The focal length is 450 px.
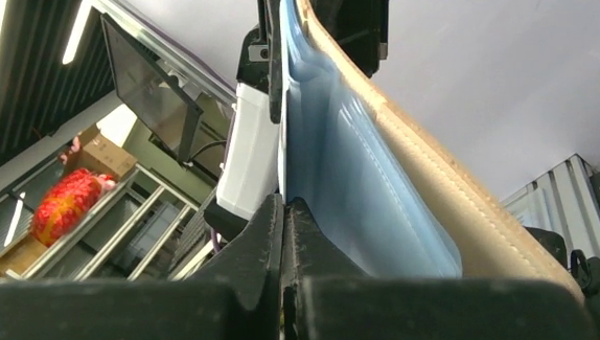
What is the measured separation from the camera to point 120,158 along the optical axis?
4238 millimetres

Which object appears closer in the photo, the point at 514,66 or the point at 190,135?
the point at 514,66

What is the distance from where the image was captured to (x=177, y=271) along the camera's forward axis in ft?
2.924

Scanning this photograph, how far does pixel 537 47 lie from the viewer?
0.614 m

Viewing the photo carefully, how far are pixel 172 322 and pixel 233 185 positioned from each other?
452 millimetres

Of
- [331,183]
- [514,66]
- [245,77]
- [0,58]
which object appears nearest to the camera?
[331,183]

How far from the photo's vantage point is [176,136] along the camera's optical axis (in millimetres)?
806

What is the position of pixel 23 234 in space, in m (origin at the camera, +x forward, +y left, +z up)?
(3.654, 2.260, -0.530)

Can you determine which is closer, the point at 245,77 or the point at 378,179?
the point at 378,179

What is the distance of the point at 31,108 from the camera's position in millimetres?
3760

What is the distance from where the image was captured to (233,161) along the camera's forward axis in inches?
18.19

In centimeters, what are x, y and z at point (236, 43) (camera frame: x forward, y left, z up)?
(73.1, 10.4, 20.7)

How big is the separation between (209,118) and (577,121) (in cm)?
57.3

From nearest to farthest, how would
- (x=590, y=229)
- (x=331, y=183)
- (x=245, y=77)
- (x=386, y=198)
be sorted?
1. (x=386, y=198)
2. (x=331, y=183)
3. (x=245, y=77)
4. (x=590, y=229)

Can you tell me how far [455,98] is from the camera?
2.273 ft

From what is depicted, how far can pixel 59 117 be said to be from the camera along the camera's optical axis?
420.4 centimetres

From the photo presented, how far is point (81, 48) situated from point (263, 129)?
13.170 ft

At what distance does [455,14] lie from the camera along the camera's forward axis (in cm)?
62.1

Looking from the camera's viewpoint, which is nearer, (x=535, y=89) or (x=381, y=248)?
(x=381, y=248)

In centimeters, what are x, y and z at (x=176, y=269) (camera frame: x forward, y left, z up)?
(92.7, 25.3, -20.2)

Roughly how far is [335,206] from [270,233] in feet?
0.113

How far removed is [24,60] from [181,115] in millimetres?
3222

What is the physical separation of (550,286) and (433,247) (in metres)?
0.065
